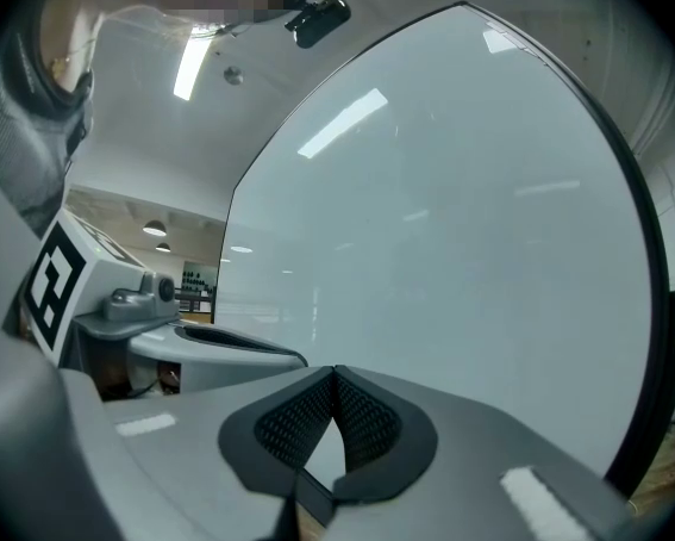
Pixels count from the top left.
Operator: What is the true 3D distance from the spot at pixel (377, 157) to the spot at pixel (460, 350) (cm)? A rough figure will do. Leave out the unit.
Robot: 23
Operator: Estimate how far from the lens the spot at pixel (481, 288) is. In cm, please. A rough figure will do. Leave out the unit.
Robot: 12
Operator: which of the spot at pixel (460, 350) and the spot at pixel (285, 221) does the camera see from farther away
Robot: spot at pixel (285, 221)
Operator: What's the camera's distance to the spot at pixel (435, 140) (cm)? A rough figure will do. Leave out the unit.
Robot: 15
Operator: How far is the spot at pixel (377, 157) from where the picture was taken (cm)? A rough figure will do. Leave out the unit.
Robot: 21
